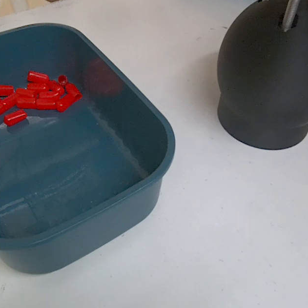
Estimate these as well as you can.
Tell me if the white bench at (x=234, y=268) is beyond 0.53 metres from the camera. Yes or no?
no
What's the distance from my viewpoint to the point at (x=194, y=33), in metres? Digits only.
0.490
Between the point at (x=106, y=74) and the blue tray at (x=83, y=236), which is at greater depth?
point at (x=106, y=74)
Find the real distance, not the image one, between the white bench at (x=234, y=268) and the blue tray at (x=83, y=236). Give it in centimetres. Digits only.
11.9
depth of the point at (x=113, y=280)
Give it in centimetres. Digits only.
24.3
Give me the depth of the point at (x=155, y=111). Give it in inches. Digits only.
10.5
